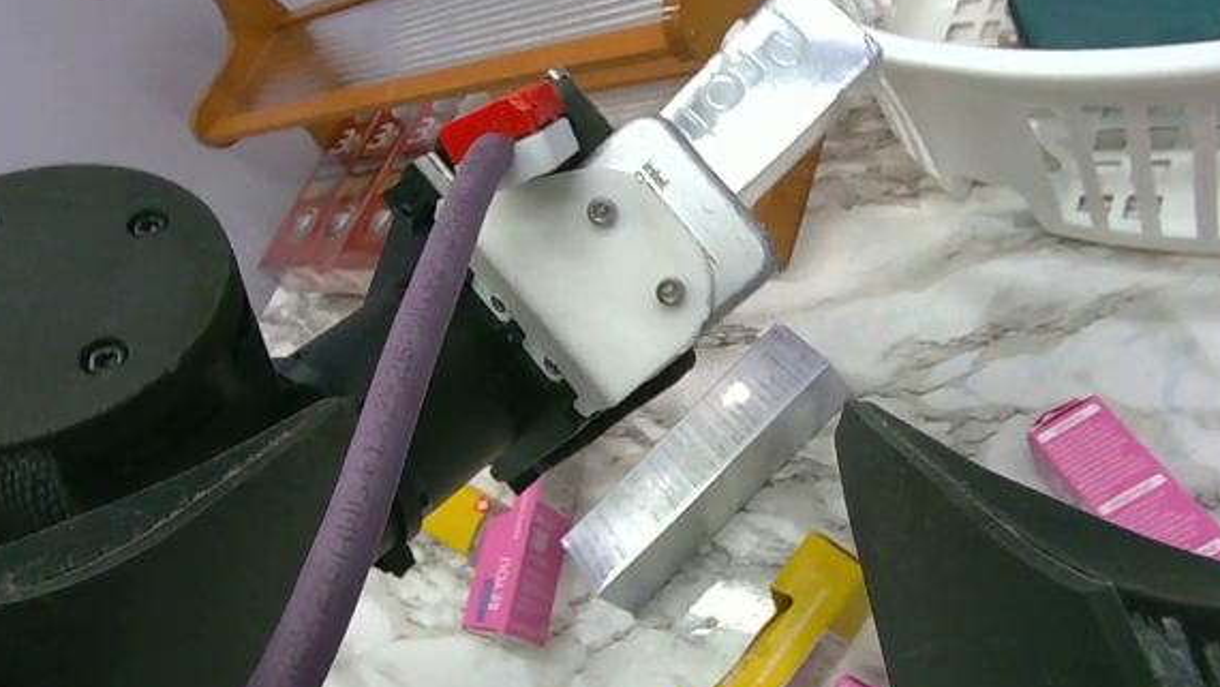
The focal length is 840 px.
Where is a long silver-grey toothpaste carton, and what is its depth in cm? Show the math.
Pixel: (773, 403)
Opposite edges: (591, 583), (819, 355)
Size in the image = √((819 - 591)² + (583 - 355)²) = 322 px
Physical size ≈ 16.6 cm
Depth = focal length × physical size / size in the image = 840 × 16.6 / 322 = 43.3 cm
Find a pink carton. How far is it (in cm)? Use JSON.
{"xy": [1086, 452], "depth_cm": 34.3}
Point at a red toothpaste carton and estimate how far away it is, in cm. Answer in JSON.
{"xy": [287, 255], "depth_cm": 72.3}
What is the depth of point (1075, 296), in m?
0.416
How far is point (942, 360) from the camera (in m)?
0.435
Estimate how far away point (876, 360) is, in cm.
45.5
